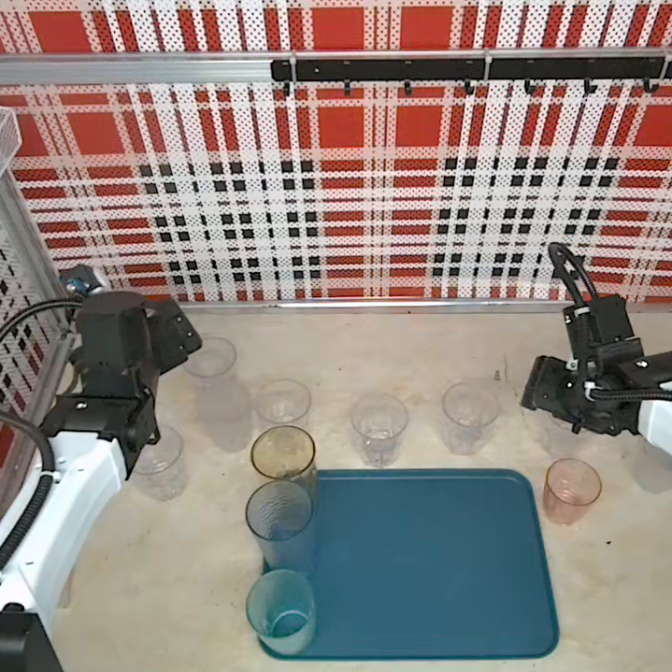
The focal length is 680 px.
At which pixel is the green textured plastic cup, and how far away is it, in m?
(281, 607), 0.871 m
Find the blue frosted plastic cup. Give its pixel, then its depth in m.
(280, 511), 0.893 m
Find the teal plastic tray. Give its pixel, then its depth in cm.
(462, 567), 91.6 cm
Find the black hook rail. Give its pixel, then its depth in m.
(406, 71), 0.897 m
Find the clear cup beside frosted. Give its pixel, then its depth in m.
(284, 400), 1.065 m
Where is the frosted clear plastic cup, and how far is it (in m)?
(223, 404), 0.992 m
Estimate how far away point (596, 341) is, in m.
0.707
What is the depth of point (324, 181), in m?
1.093
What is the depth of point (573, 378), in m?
0.779
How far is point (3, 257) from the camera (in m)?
1.095
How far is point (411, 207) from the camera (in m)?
1.134
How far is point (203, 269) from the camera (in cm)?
123.3
